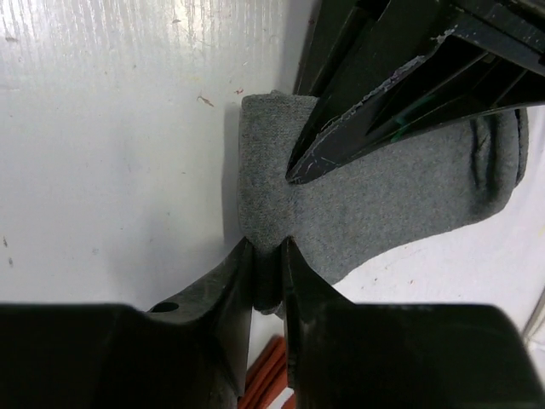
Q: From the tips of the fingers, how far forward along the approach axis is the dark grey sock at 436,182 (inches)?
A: About 2.0 inches.
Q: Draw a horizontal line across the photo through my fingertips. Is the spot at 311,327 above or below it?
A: In the photo, the spot at 311,327 is below the fingertips.
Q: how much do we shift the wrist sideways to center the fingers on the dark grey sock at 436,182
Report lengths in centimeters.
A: Something like 9.5 centimeters right.
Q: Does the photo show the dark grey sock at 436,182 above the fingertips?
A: Yes.
